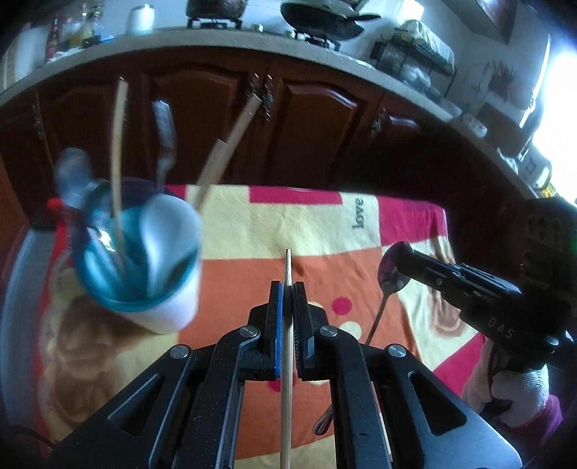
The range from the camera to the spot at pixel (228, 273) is 29.5cm.
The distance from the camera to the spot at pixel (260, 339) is 7.8cm.
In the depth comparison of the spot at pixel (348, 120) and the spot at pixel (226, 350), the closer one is the spot at pixel (226, 350).
